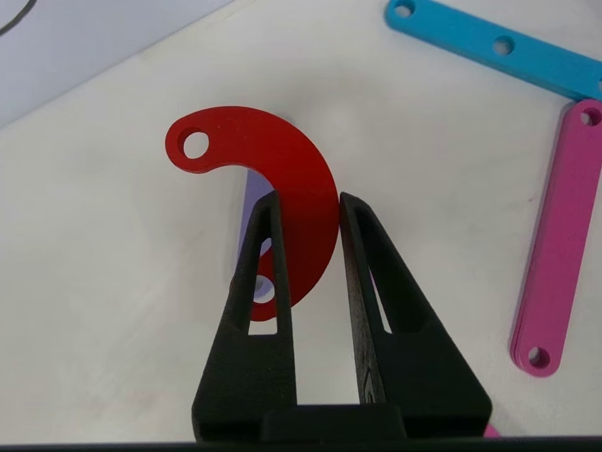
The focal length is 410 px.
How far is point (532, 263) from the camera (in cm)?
18.5
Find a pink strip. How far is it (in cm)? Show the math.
Pixel: (552, 272)
Opposite edges: (531, 374), (589, 100)
Apparent size = sqrt((589 - 531)**2 + (374 - 100)**2) = 280 px
True size ~ 12.9 cm
Distance = focal length * true size / apparent size = 410 * 12.9 / 280 = 18.9 cm
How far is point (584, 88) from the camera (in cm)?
18.8
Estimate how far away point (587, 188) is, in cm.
18.4
